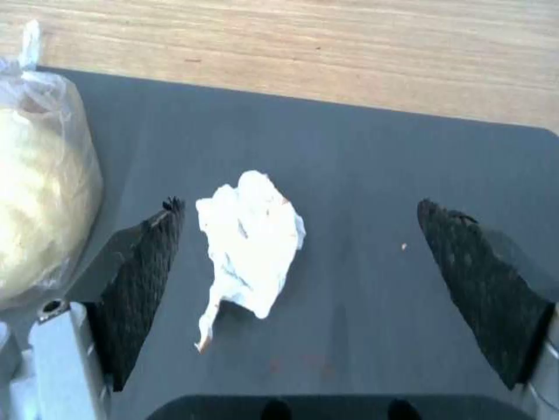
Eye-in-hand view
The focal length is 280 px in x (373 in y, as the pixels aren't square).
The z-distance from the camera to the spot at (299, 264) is 16.4 cm.
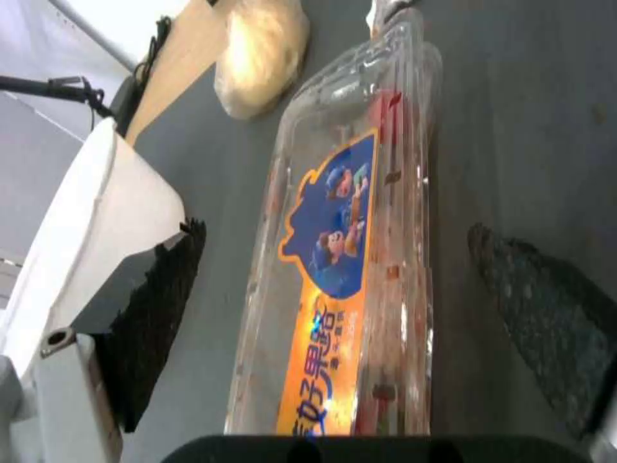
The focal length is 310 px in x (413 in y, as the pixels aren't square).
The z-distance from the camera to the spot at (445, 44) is 18.0 cm.
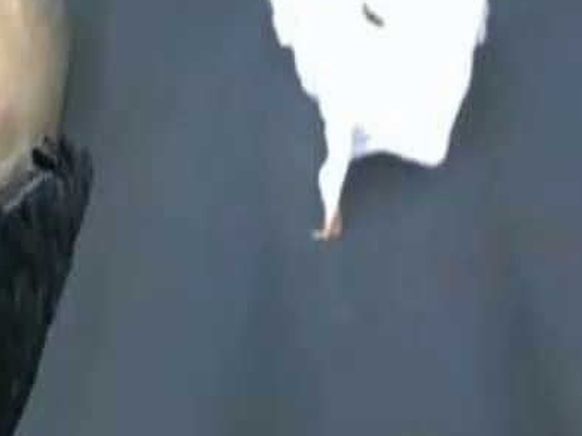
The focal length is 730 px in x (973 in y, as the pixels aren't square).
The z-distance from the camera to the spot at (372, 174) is 18.9 cm.
